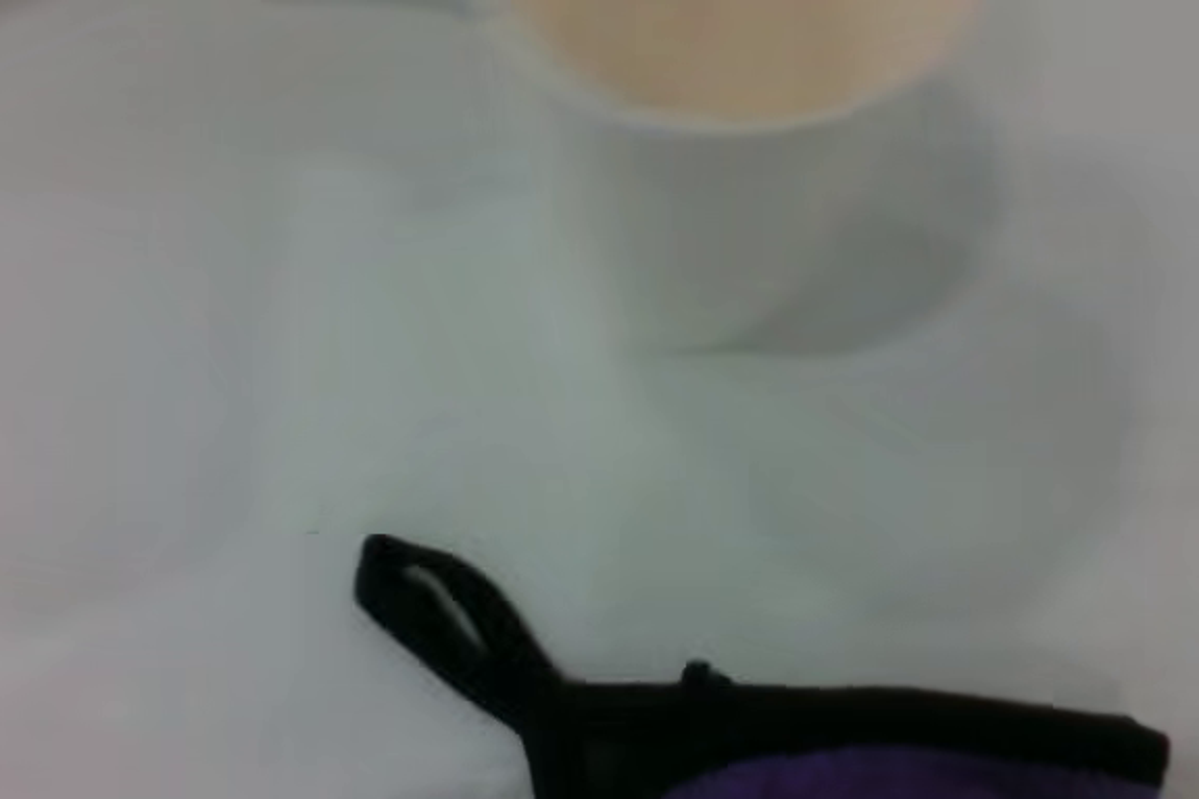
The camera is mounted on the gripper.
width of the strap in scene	2.3 cm
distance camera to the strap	28.7 cm
